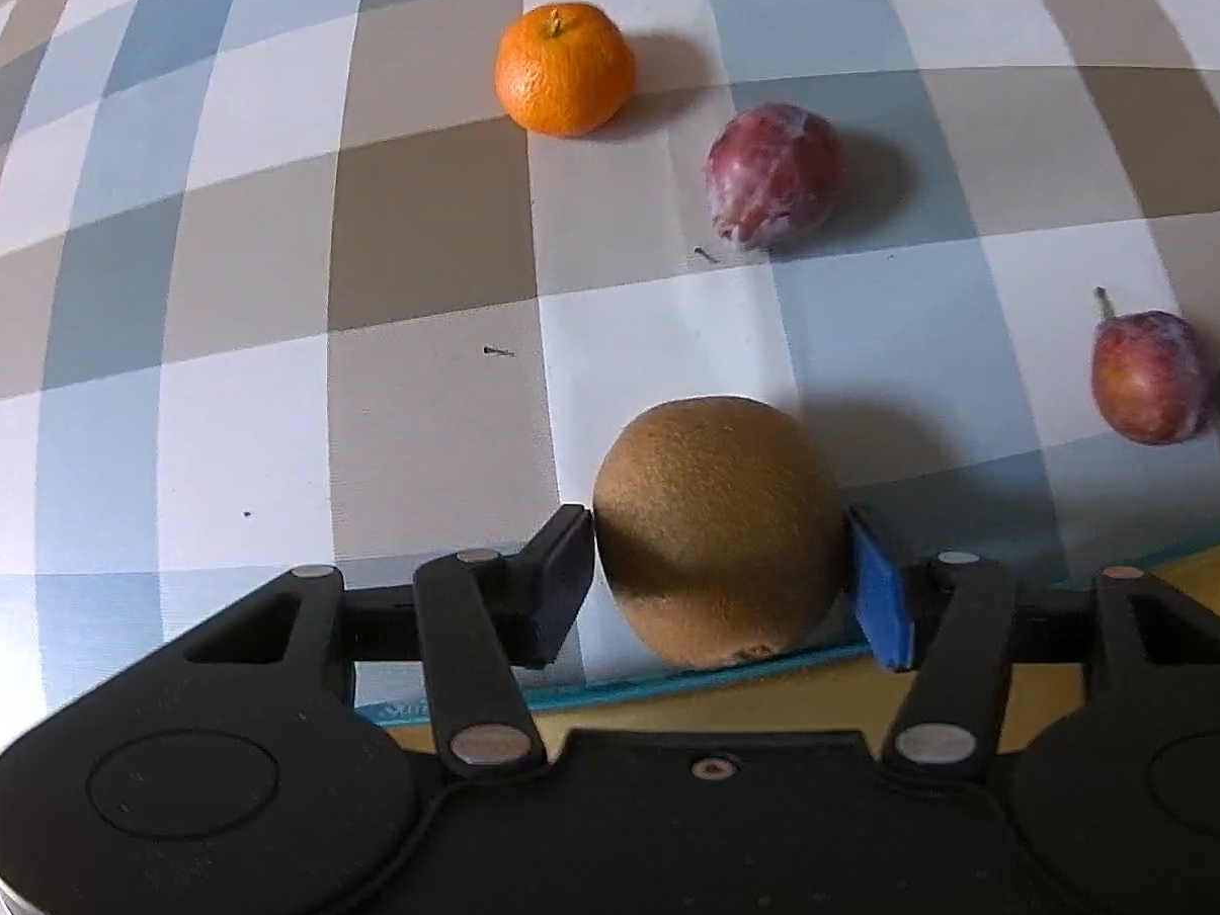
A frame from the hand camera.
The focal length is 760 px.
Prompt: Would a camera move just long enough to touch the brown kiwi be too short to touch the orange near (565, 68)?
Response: yes

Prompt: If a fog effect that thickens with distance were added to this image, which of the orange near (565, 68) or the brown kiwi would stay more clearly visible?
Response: the brown kiwi

